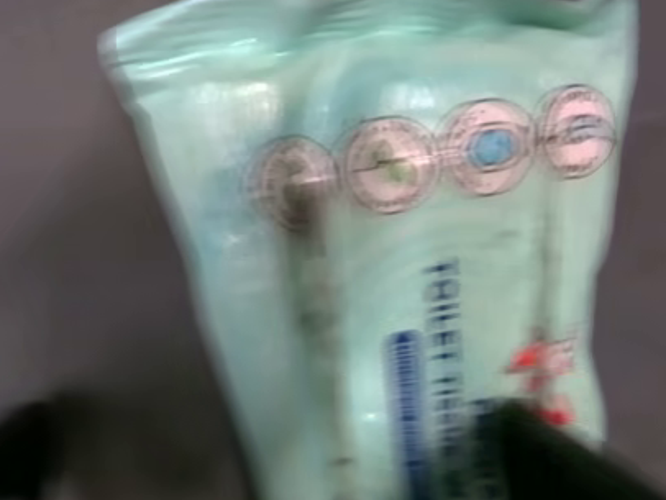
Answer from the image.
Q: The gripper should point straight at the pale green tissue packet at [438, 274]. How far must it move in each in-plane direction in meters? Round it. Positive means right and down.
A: [0.03, -0.03]
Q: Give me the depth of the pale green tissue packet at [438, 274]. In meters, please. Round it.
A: 0.08
